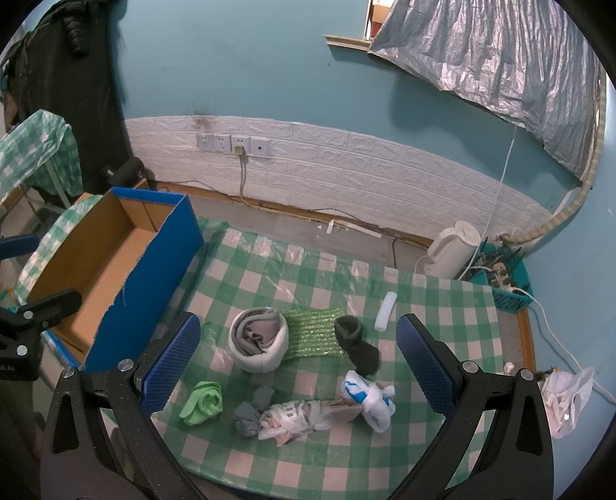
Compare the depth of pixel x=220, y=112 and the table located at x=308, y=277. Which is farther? Pixel x=220, y=112 is more distant.
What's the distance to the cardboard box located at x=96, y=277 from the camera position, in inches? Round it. It's about 14 inches away.
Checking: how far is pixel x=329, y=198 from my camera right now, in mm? Somewhere near 941 millimetres.
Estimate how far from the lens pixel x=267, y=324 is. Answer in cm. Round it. About 27 centimetres from the camera.
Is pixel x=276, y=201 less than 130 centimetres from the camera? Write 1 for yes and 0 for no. 1
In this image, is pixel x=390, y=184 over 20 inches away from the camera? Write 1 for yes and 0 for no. 1
